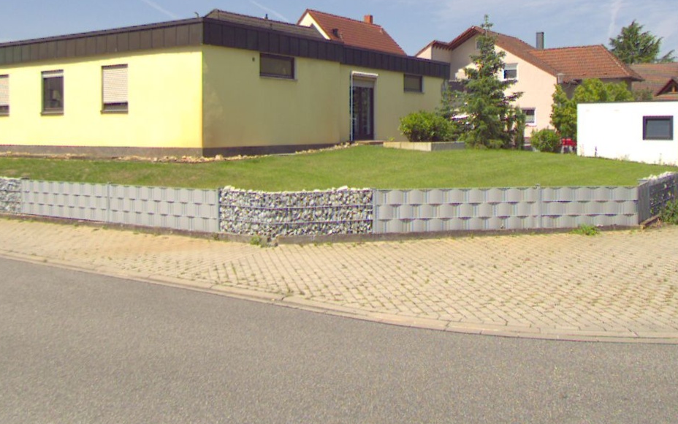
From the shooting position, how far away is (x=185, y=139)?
18.8m

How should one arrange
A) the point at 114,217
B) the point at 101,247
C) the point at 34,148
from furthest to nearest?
the point at 34,148 → the point at 114,217 → the point at 101,247

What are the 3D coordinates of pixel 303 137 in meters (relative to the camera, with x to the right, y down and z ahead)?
(-1.09, -2.20, 22.07)

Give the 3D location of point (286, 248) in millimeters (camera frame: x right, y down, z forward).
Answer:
(-709, 446, 9619)

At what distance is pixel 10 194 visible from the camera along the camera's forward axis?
13.7 meters

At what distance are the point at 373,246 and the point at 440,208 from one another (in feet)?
4.38

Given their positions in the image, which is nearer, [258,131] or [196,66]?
[196,66]

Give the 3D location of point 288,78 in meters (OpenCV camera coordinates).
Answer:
(-1.52, -3.81, 21.21)

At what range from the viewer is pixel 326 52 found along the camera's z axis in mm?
22538

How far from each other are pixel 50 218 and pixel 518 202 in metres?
8.00

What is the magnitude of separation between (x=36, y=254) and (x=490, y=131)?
58.6 feet

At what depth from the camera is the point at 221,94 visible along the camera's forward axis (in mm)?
18931

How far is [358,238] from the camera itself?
402 inches

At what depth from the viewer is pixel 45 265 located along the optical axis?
917 centimetres

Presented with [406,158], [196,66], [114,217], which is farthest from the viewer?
[406,158]

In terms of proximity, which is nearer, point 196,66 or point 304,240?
point 304,240

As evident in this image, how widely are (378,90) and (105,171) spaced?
1191 centimetres

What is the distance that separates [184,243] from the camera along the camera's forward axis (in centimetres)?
1032

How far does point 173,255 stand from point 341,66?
1556 centimetres

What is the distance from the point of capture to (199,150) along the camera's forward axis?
732 inches

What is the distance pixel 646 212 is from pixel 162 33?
505 inches

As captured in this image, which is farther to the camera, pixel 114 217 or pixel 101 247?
pixel 114 217

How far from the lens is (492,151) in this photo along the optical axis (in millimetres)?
22531
